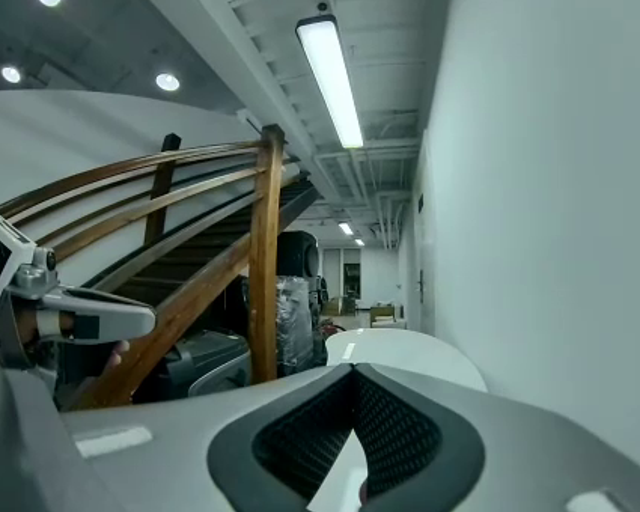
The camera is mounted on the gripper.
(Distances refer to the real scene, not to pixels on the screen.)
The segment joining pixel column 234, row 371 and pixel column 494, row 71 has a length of one hundred sixty centimetres.
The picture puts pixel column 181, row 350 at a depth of ninety-seven centimetres.
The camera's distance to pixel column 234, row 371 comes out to one hundred fifteen centimetres.
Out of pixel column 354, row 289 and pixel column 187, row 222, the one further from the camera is pixel column 354, row 289.
